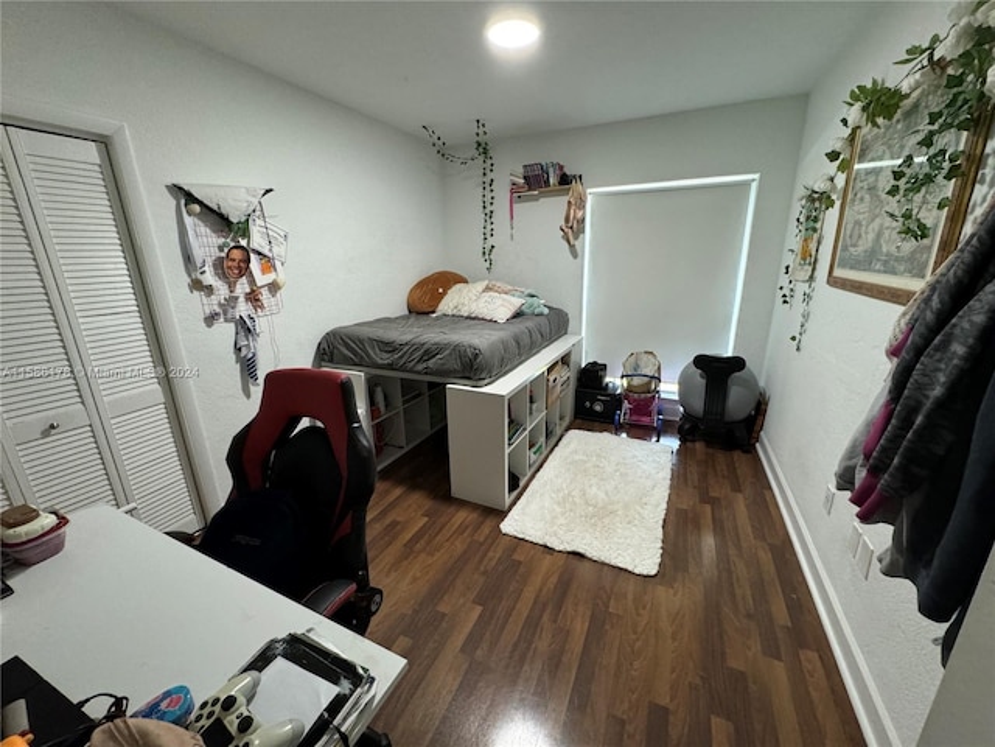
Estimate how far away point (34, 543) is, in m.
0.93
